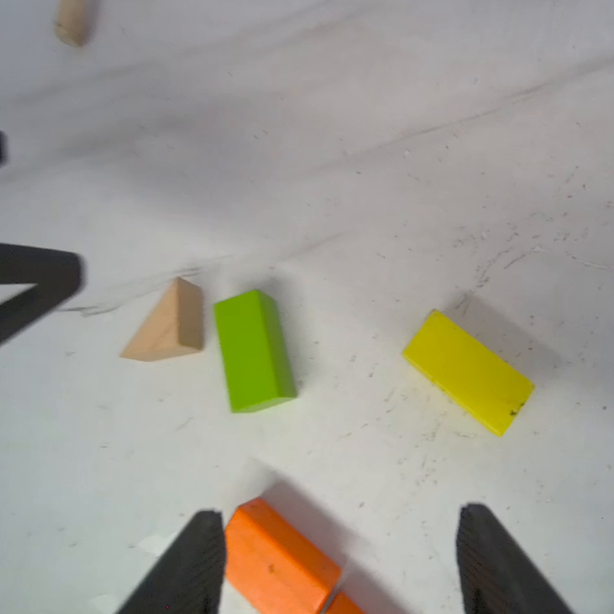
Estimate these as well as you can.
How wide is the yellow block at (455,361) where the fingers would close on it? approx. 2.9 centimeters
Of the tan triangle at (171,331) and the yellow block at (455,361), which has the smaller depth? the yellow block
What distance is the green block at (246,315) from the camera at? approx. 25.3 centimeters
